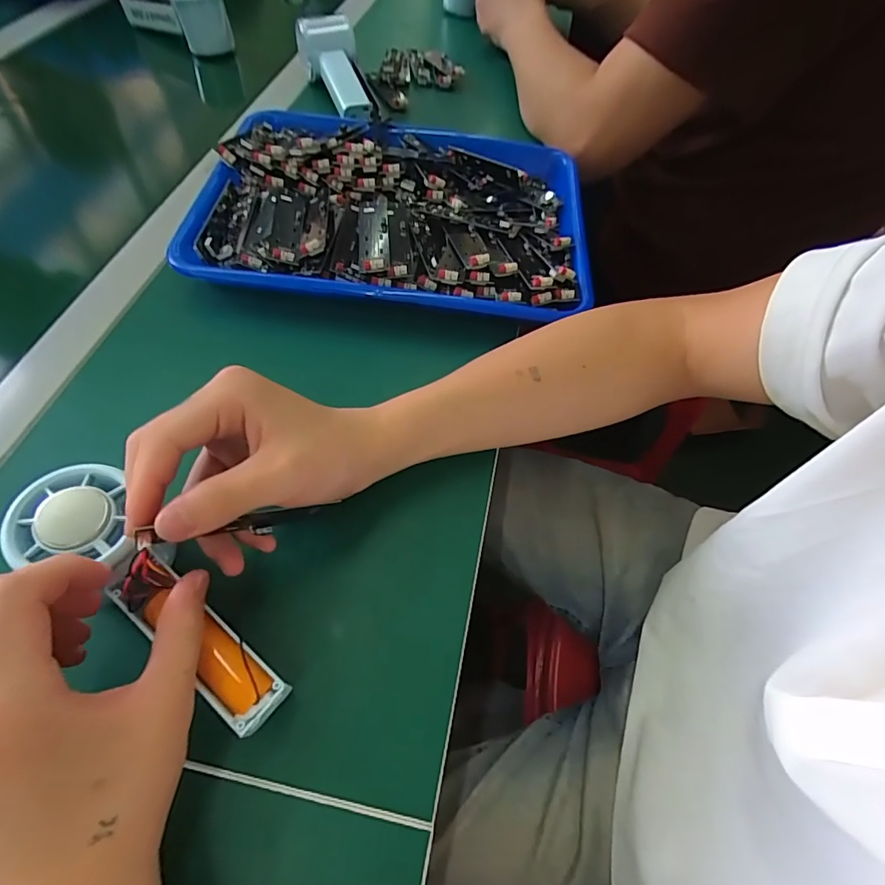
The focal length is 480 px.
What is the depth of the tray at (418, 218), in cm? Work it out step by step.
Edges: (169, 244), (594, 296)
Real span ≈ 37.9 cm
Span in the image = √((594 - 169)² + (296 - 244)²) = 428 px
Depth = focal length · real span / span in the image = 480 · 37.9 / 428 = 42.5 cm
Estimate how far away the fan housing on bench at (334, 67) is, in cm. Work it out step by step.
Edges: (320, 16), (344, 116)
Real span ≈ 11.6 cm
Span in the image = √((344 - 320)² + (116 - 16)²) = 103 px
Depth = focal length · real span / span in the image = 480 · 11.6 / 103 = 54.1 cm
